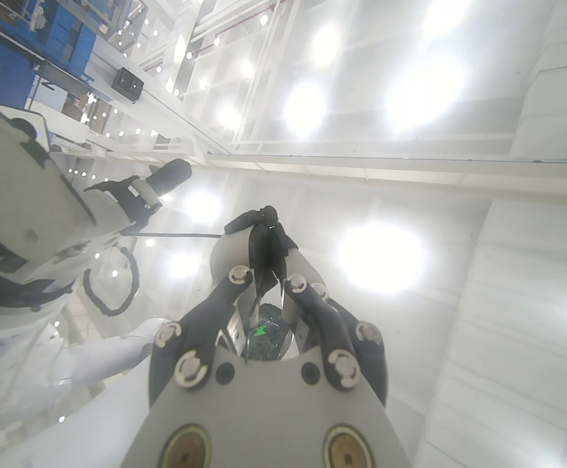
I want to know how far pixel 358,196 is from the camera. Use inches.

102.2

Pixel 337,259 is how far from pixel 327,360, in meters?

2.599

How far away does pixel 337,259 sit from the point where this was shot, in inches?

99.1

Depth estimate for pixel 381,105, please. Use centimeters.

242.1

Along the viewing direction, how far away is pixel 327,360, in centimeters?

6.5

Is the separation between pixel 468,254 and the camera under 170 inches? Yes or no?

Yes.

